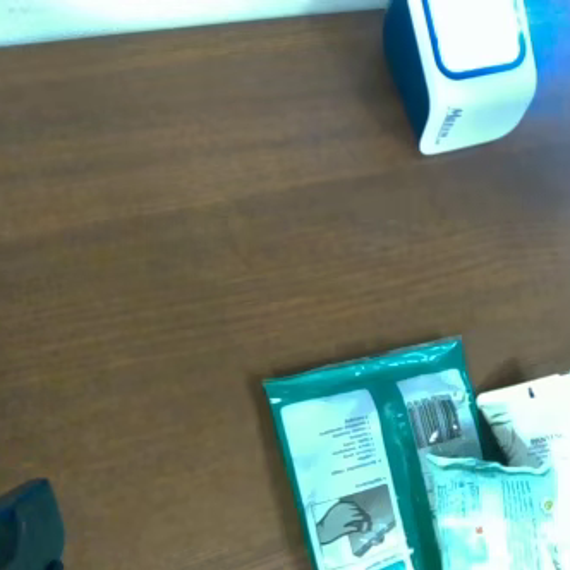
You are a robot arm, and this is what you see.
[request] If I exchange the positions of the barcode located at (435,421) and the green-and-white plastic packet located at (538,412), which way does the barcode travel in this photo, left or right?
[reply] right
[request] In a left-to-right scan of the image, is the green-and-white plastic packet located at (538,412) met after or before the midpoint?
[reply] after
